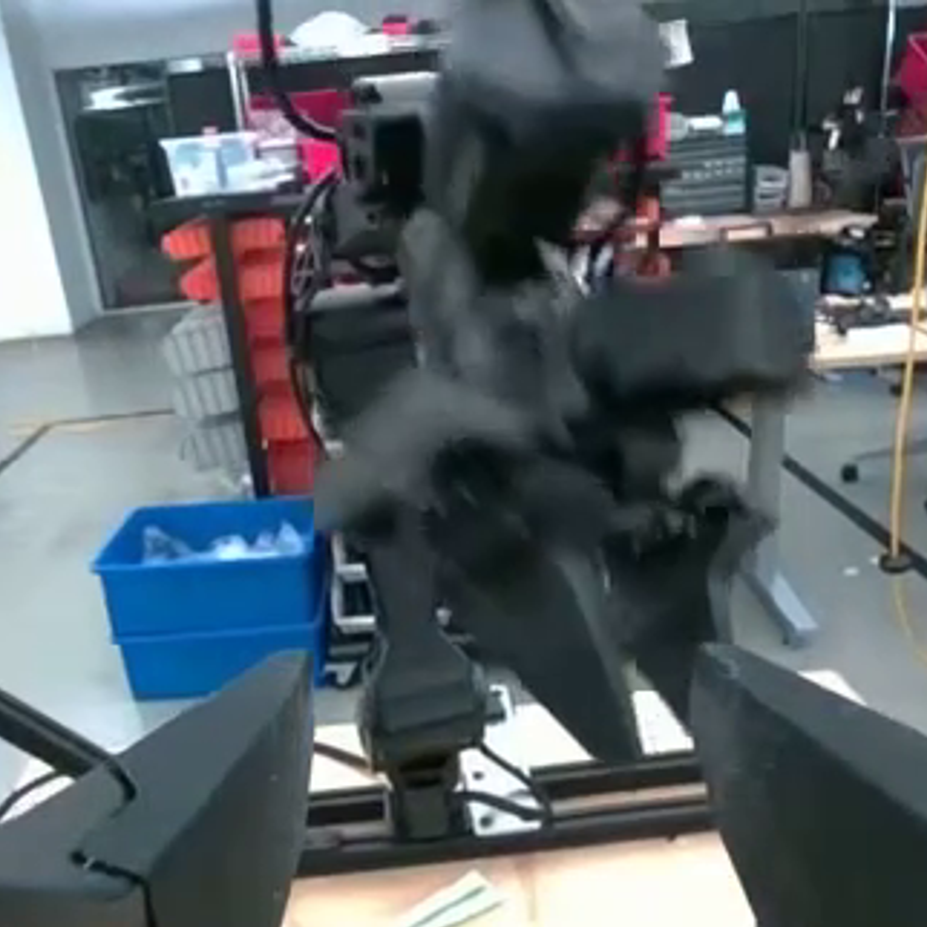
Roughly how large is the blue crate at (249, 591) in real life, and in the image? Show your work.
True span ≈ 55.6 cm
Opposite edges: (99, 575), (318, 559)
Apparent span = sqrt((318 - 99)^2 + (575 - 559)^2) = 220 px
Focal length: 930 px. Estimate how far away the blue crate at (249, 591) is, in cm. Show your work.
Depth = focal length * true span / apparent span = 930 * 55.6 / 220 = 235.0 cm
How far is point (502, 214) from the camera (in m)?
0.286
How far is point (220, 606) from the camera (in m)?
2.380
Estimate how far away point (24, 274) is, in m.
5.764
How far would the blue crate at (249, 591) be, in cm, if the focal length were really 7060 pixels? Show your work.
Depth = focal length * true span / apparent span = 7060 * 55.6 / 220 = 1784.3 cm
